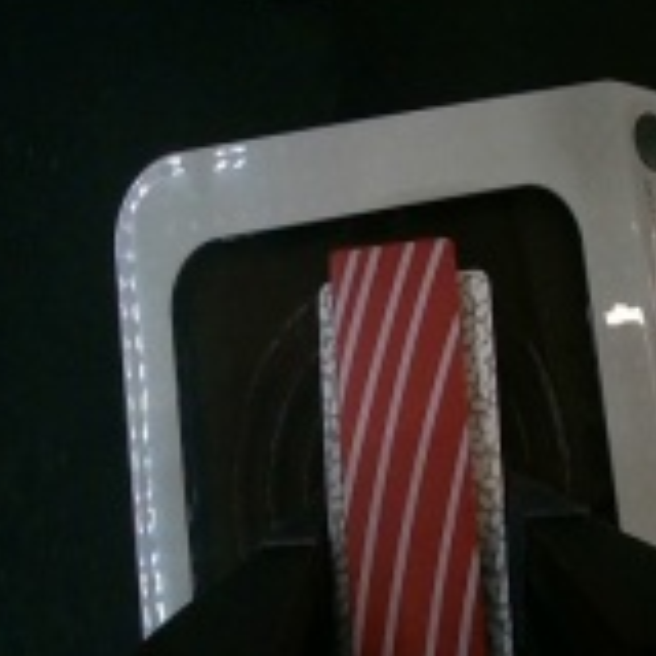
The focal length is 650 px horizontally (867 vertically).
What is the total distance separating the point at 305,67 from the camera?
197mm

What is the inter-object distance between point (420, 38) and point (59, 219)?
0.11 metres

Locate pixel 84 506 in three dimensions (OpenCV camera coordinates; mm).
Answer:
(-68, 38, 187)

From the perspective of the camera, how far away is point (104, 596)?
183 millimetres

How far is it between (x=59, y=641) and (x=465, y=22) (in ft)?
0.58

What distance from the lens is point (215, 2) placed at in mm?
203

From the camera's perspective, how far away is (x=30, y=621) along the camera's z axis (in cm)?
18.4

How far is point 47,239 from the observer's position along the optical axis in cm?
19.9

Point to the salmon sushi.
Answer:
(403,461)

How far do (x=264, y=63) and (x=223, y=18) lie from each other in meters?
0.02

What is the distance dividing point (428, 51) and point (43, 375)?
0.433ft

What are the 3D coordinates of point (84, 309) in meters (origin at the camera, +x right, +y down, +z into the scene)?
(-0.069, -0.003, 0.195)

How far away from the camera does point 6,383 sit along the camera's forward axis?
0.20 meters

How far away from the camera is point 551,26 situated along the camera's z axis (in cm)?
19.1

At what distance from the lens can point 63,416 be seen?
7.52 inches

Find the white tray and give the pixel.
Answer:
(186,338)
